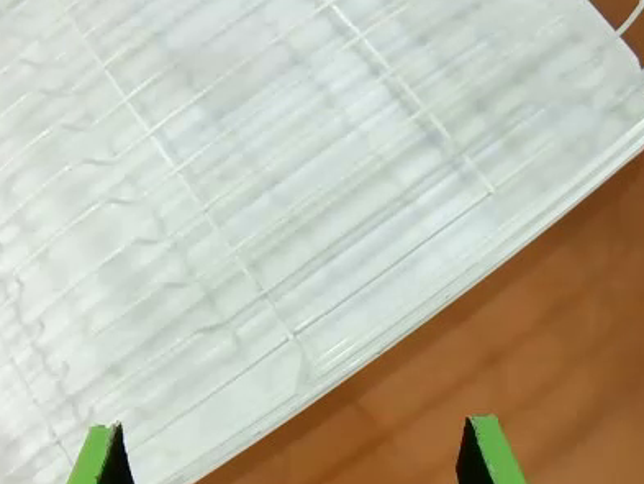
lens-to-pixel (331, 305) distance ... 292 mm.
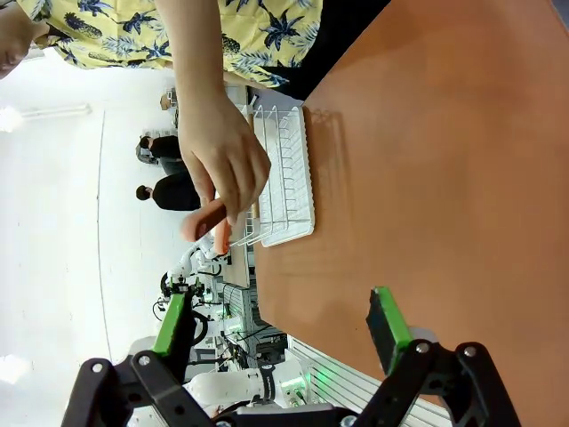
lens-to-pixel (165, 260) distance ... 4888 mm.
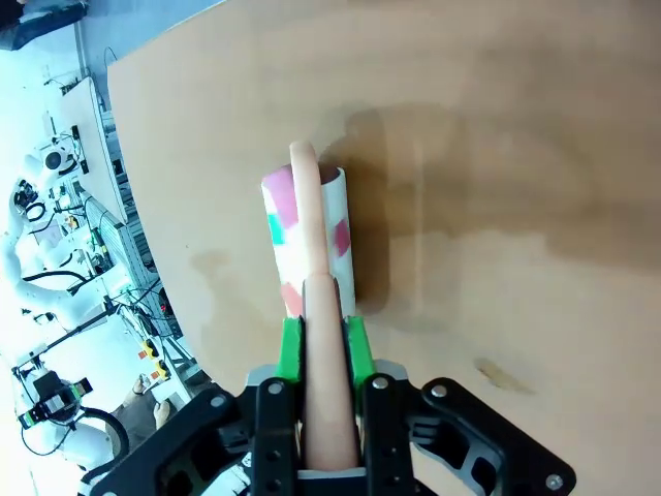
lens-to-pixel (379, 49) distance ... 157 mm.
